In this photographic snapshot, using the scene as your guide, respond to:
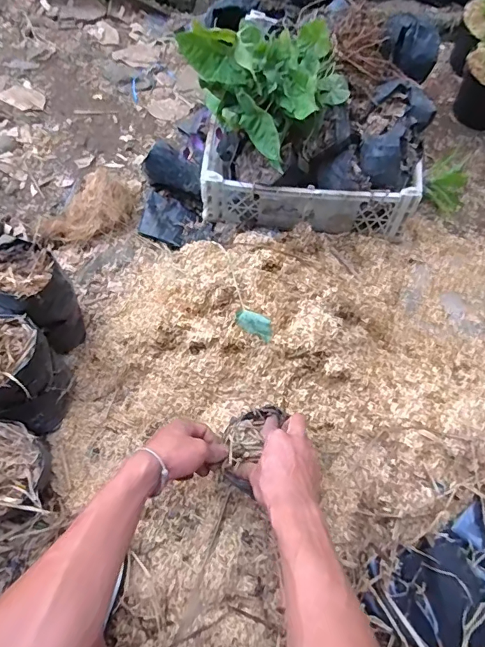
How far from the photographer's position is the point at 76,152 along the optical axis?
3.143 feet

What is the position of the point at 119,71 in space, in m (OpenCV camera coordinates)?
(-0.305, -0.627, 1.099)

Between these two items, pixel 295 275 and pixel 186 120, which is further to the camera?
pixel 186 120

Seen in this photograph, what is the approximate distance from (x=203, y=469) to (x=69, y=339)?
1.007 ft

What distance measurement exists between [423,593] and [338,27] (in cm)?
91.1

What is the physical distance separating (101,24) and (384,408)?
1205 millimetres

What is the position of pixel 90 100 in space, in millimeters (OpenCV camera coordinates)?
(-364, -533, 1058)

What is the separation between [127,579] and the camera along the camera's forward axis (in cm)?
60.2

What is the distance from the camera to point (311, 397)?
676 mm

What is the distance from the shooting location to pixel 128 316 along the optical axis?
0.76 metres

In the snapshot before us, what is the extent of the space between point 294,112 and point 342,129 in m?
0.10

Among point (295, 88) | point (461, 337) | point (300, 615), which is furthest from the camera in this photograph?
point (461, 337)

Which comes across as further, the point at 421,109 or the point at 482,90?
the point at 482,90

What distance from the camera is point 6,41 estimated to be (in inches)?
44.24

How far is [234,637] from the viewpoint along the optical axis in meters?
0.56

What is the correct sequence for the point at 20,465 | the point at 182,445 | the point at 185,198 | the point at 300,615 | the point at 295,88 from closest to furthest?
the point at 300,615
the point at 182,445
the point at 20,465
the point at 295,88
the point at 185,198

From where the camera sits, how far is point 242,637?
1.830ft

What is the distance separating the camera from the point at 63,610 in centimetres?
33.8

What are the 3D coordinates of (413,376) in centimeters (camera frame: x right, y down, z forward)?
(27.3, 8.4, 70.4)

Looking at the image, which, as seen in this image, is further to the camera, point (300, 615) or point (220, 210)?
point (220, 210)

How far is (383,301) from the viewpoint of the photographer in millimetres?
799

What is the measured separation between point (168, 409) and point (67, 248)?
1.212 feet

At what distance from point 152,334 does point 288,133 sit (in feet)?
1.36
